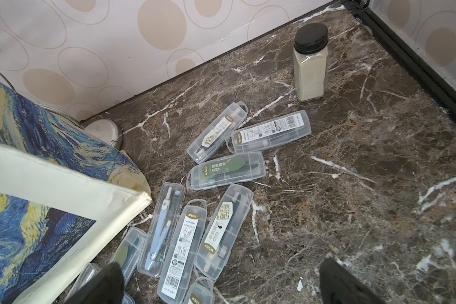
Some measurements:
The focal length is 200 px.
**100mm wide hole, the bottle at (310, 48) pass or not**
Yes

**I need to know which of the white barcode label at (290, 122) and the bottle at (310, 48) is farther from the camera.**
The white barcode label

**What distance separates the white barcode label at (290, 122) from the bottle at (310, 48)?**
100mm

